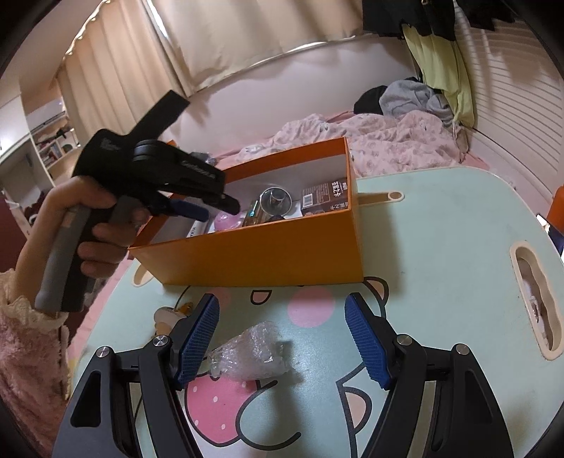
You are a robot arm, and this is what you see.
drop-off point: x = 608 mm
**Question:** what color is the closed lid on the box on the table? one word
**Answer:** Lidless

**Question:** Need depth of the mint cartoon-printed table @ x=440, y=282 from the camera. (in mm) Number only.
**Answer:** 122

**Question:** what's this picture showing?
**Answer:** A wrist-camera view of a small mint table with an orange box of items on it, while a person's hand holds a black tool over the box.

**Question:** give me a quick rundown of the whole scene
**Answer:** An orange open-top box holding several small items sits on a mint table with a cartoon print, with a crumpled clear-looking item and a small brownish one in front of it. A hand on the left holds a black tool over the box, and two black gripper jaws come in from the bottom edge. Behind the table there's a pink blanket, some piled clothes and beige curtains.

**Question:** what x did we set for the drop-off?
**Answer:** The drop-off x is 608 mm.

